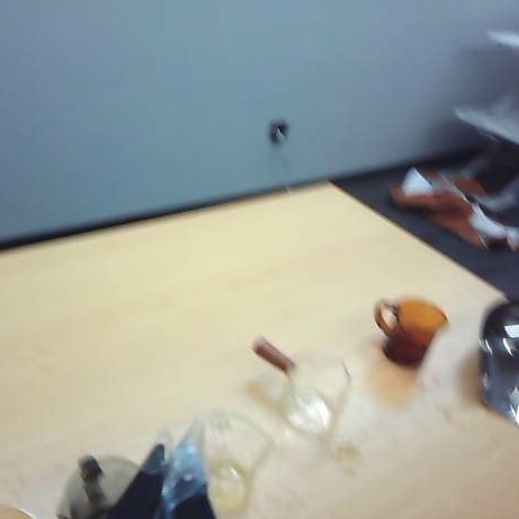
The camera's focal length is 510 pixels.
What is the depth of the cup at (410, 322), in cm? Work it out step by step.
Real span ≈ 7.6 cm
Endpoints: (410, 298), (410, 364)
Apparent span = 364 - 298 = 66 px
Distance from the camera = focal length * real span / apparent span = 510 * 7.6 / 66 = 58.7 cm
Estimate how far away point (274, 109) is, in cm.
216.5
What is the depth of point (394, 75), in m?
2.446
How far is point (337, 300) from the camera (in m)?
0.672
